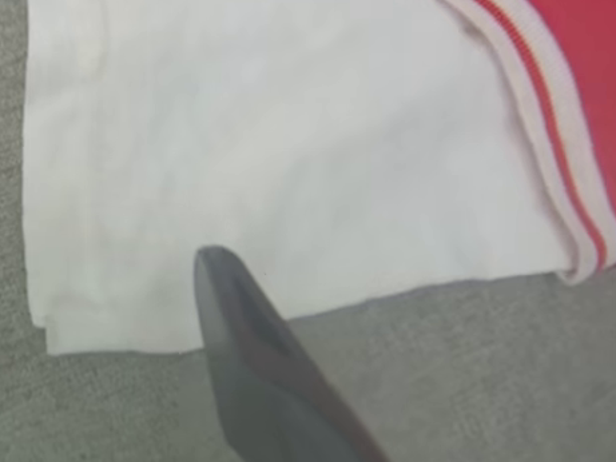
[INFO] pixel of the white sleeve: (254, 68)
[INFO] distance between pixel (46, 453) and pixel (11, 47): 89 mm.
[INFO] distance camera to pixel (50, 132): 133 mm.
